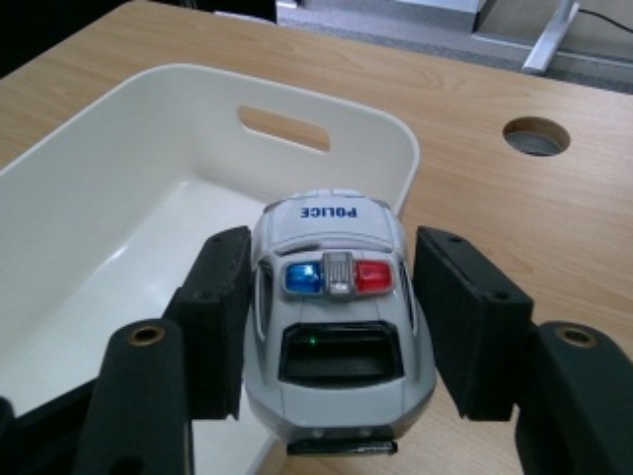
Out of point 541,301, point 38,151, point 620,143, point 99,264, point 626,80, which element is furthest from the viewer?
point 626,80

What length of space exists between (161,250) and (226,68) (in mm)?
241

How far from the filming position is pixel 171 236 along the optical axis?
310 millimetres

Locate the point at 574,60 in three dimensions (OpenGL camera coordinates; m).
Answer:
(0.892, 0.614, -1.522)

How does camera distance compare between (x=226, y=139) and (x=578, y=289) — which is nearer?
(x=578, y=289)

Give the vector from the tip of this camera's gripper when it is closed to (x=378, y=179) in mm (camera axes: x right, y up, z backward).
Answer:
(34, 42, -148)

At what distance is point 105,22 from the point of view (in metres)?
0.545

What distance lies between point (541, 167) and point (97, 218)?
323mm

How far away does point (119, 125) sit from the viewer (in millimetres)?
278

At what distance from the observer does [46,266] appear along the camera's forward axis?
10.31 inches

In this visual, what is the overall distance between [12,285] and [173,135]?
5.70 inches

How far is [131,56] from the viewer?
0.483m

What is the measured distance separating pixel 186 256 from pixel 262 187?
7.6cm

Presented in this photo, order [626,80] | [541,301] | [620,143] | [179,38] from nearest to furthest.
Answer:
[541,301] < [620,143] < [179,38] < [626,80]

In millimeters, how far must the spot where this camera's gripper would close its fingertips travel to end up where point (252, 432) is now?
152

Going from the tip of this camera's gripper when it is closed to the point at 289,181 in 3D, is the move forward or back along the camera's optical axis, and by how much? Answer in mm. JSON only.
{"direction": "forward", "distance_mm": 193}

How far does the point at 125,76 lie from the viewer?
45.8 centimetres

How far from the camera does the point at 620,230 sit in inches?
11.45

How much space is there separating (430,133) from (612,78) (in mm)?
1464

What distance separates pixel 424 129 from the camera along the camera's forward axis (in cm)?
36.7

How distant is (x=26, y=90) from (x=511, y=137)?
1.636 ft

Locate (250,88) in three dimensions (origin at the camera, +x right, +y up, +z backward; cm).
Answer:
(-4.2, 9.4, -26.7)

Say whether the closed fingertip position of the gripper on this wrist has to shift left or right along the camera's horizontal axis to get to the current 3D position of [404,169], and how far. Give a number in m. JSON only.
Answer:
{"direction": "right", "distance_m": 0.042}

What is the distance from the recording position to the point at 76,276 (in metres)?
0.283

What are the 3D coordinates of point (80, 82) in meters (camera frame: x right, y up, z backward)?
(-0.260, 0.171, -0.458)

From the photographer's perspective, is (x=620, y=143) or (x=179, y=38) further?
(x=179, y=38)

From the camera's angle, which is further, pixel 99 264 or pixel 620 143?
pixel 620 143
